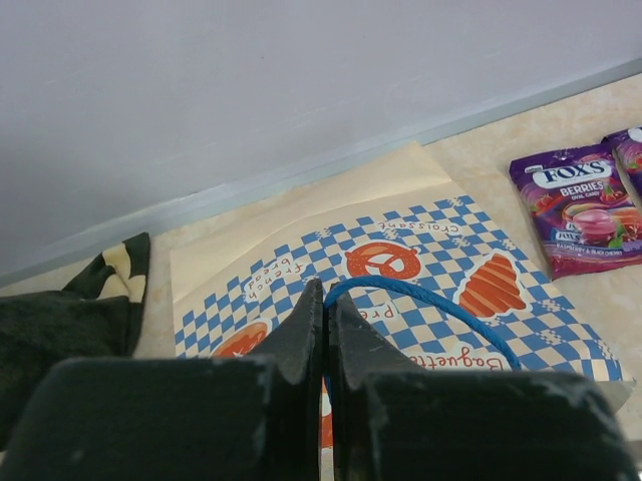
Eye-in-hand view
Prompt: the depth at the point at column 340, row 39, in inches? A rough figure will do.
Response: 17 inches.

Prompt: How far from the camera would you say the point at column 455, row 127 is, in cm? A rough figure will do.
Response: 58 centimetres.

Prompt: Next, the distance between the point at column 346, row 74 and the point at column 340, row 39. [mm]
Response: 48 millimetres.

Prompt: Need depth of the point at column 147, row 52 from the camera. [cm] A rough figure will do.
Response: 37 centimetres.

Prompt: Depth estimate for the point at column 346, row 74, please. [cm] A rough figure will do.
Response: 47 centimetres.

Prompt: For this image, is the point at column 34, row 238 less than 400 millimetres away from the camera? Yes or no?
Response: No.

